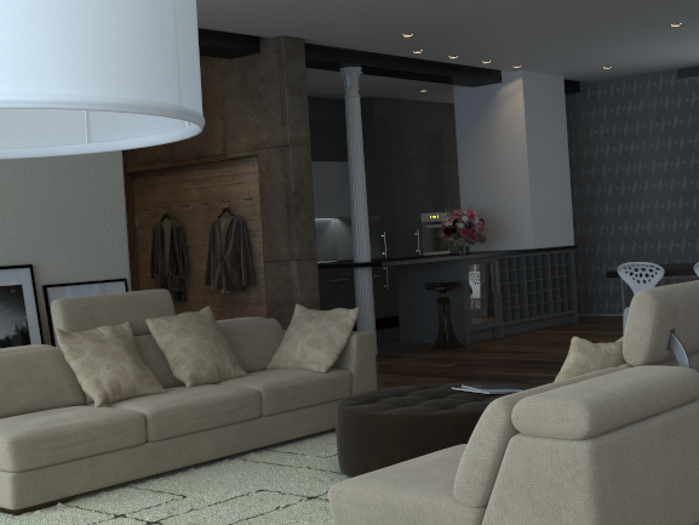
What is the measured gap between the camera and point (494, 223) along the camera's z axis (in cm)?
1263

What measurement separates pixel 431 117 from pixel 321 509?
10.5 meters

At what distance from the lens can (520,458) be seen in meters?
3.07

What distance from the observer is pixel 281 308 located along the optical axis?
31.4 ft

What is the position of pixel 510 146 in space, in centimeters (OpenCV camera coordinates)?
(188, -135, 1243)

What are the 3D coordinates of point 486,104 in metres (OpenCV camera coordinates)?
(1.62, -1.86, 12.61)

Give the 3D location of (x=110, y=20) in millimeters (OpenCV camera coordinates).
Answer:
(-304, -309, 1363)

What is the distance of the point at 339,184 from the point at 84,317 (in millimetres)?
8044

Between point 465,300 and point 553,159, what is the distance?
241cm

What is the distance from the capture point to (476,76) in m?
12.1

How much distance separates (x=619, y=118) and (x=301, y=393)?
847 cm

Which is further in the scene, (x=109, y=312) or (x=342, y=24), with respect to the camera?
(x=342, y=24)

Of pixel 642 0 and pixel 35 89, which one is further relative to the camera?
pixel 642 0

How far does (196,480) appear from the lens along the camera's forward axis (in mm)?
5434

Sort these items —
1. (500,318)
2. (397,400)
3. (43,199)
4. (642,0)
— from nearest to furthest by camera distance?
(397,400) < (43,199) < (642,0) < (500,318)

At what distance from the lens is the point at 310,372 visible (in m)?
6.51

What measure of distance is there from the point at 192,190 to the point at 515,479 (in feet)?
25.4

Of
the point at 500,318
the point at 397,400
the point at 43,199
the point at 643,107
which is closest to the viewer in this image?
the point at 397,400

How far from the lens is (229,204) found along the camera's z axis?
10.1m

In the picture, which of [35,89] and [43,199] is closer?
[35,89]

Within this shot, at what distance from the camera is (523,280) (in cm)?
1224

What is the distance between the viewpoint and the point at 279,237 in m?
9.54

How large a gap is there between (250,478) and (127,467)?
0.61 meters
